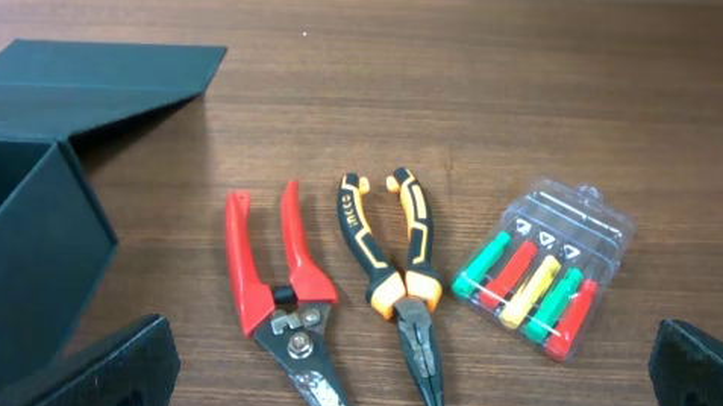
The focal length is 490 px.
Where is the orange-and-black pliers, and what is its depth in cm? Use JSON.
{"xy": [287, 331], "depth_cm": 24.3}
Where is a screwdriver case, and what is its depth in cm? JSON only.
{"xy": [532, 279], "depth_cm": 27.8}
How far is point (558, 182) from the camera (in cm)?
35.7
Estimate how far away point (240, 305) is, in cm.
25.1
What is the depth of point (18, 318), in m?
0.212
